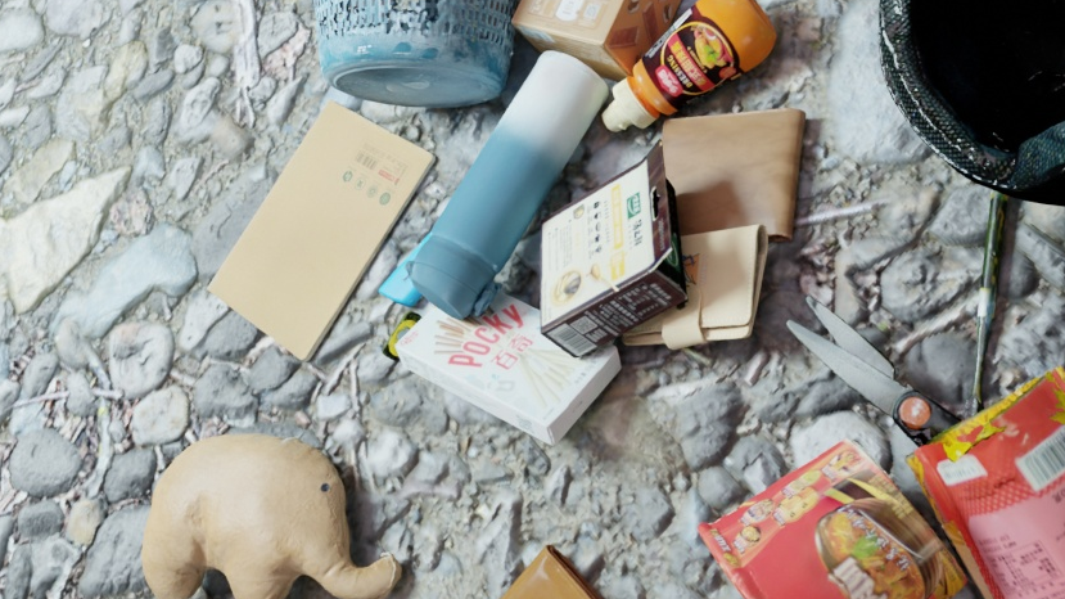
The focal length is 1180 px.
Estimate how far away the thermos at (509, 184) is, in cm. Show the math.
Edge pixels: (580, 60), (438, 308)
Actual size across the line of sight ≈ 22.2 cm
Size in pixels = √((580 − 438)² + (308 − 60)²) = 286 px
Depth = focal length × actual size / size in pixels = 1180 × 22.2 / 286 = 91.6 cm
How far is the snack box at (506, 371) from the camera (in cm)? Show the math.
Edge pixels: (415, 311), (590, 404)
Actual size across the line of sight ≈ 14.9 cm
Size in pixels = √((590 − 415)² + (404 − 311)²) = 198 px
Depth = focal length × actual size / size in pixels = 1180 × 14.9 / 198 = 88.8 cm
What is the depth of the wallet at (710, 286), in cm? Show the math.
Edge pixels: (623, 336), (750, 335)
Actual size across the line of sight ≈ 9.1 cm
Size in pixels = √((750 − 623)² + (336 − 335)²) = 127 px
Depth = focal length × actual size / size in pixels = 1180 × 9.1 / 127 = 84.6 cm
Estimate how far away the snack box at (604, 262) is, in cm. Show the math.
Edge pixels: (659, 143), (574, 356)
Actual size across the line of sight ≈ 16.6 cm
Size in pixels = √((659 − 574)² + (356 − 143)²) = 229 px
Depth = focal length × actual size / size in pixels = 1180 × 16.6 / 229 = 85.5 cm
